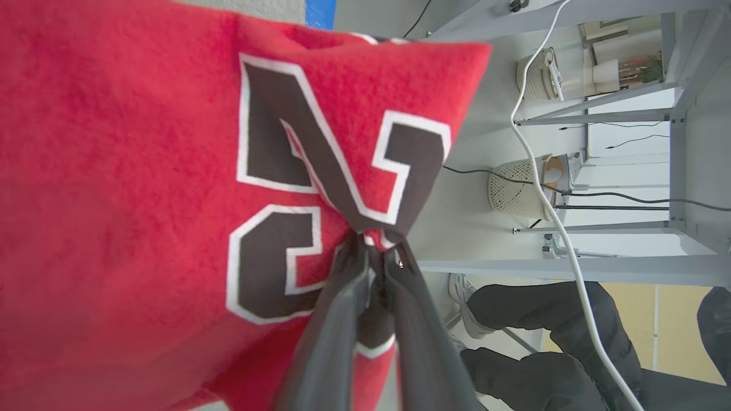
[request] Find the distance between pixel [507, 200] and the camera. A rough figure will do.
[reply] approximately 57 in
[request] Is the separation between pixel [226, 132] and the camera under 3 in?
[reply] no
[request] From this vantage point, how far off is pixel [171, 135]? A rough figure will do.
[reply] approximately 4 in
